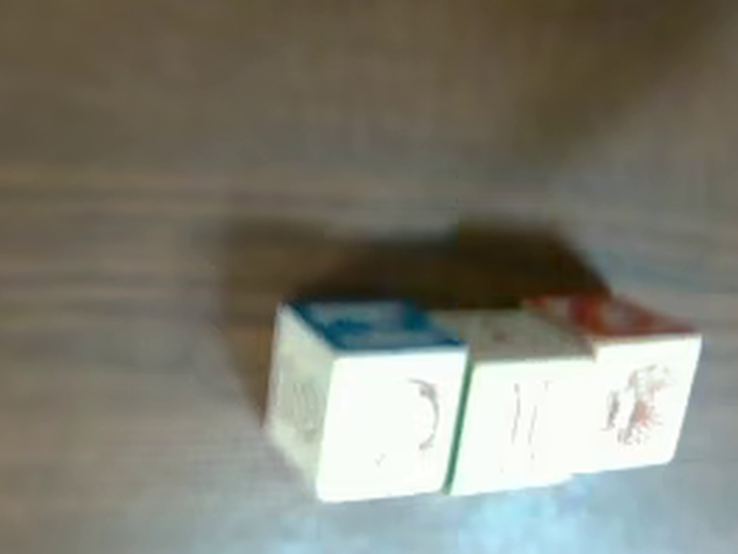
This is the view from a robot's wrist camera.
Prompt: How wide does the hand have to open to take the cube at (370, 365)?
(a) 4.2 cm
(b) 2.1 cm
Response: (a)

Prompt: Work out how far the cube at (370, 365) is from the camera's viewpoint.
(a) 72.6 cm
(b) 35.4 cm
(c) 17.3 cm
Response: (c)

